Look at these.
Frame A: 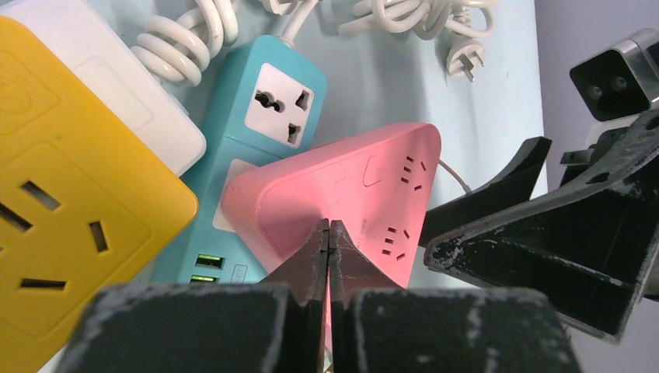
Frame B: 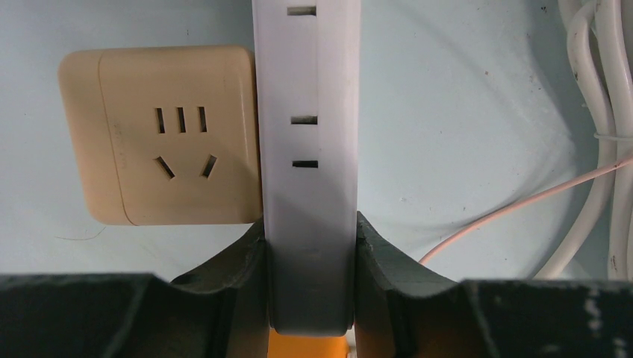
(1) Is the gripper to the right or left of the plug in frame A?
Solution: left
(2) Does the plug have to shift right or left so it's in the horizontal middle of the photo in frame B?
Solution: right
